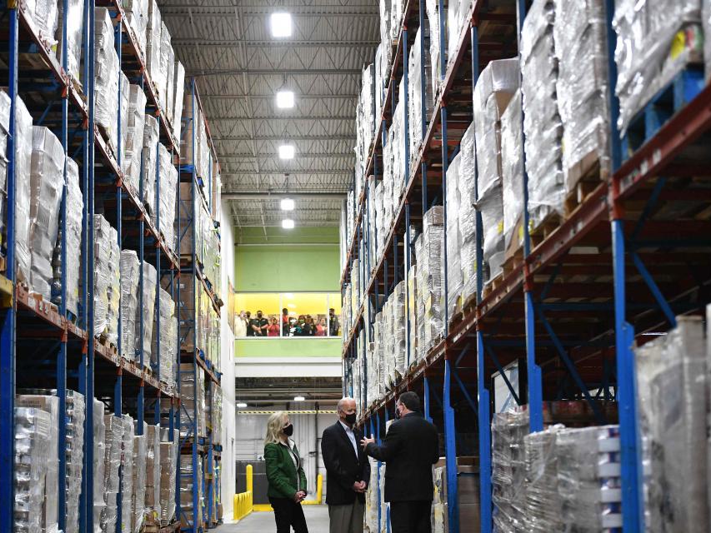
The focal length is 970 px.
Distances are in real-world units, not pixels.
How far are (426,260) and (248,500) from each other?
22.4 meters

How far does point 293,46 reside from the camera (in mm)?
20358

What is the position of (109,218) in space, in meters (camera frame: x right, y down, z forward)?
(-3.22, -0.63, 12.70)

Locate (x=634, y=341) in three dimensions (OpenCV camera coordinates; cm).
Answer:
(123, 33, 432)

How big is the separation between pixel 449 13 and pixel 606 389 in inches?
139

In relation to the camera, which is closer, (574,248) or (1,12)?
(574,248)

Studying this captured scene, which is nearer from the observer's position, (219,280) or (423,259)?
(423,259)

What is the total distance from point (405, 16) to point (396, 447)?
5.07 metres

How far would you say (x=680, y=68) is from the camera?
3.56m

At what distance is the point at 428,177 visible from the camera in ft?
34.1

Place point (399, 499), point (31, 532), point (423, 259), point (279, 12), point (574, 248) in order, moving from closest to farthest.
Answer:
point (574, 248), point (31, 532), point (399, 499), point (423, 259), point (279, 12)

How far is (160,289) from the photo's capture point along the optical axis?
44.4 feet

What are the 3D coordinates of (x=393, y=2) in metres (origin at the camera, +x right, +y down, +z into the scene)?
(0.46, -3.27, 12.04)

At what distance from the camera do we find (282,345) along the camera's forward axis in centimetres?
3303

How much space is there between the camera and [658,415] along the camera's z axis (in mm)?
3672

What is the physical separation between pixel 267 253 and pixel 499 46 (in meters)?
27.0

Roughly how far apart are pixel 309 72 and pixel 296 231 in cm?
1337

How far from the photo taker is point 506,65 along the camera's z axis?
22.1ft

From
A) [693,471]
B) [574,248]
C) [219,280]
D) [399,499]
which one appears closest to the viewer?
[693,471]

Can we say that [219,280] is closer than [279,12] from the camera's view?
No

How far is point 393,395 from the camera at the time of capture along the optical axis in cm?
1320

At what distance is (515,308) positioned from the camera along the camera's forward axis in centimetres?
737

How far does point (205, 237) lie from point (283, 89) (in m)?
4.92
